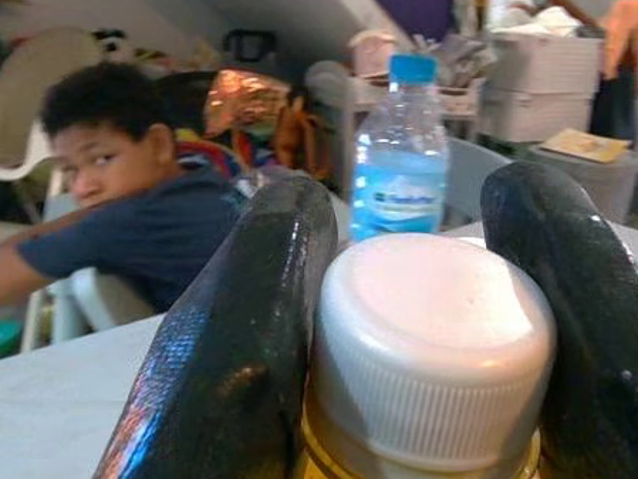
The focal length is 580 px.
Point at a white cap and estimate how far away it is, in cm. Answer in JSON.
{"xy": [431, 356], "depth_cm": 5.9}
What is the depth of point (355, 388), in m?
0.06
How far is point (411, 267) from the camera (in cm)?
7.2
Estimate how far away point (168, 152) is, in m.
0.89
